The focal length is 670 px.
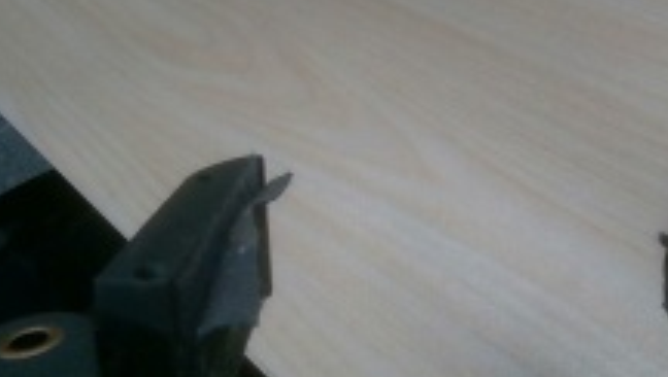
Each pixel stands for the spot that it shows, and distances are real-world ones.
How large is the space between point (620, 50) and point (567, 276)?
0.236 feet

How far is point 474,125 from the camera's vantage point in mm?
181

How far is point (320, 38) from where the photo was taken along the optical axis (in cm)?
21.9

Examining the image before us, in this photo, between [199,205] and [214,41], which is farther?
[214,41]

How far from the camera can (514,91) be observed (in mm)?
183

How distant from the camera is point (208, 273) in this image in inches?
3.06

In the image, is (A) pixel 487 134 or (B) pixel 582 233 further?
(A) pixel 487 134

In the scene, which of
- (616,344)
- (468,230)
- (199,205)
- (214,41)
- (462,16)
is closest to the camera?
(199,205)

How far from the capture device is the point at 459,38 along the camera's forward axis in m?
0.201

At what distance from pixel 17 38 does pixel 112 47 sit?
48mm

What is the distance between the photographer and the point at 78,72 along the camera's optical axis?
246 millimetres

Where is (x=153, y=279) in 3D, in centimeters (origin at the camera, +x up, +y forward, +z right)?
(-0.9, 7.0, -1.8)

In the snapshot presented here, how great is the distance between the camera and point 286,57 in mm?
219

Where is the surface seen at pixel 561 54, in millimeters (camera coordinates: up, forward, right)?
(39, 185, 65)

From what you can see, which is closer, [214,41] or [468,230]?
[468,230]

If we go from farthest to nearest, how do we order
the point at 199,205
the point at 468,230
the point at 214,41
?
the point at 214,41
the point at 468,230
the point at 199,205

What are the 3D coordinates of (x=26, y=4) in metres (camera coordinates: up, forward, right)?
(0.075, 0.283, -0.124)

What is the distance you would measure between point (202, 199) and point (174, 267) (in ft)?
0.057

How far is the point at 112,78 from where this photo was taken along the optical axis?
23.9 cm

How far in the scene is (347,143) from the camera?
0.190 m

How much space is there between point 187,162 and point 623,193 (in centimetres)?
12.3

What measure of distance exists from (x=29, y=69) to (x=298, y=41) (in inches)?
4.15
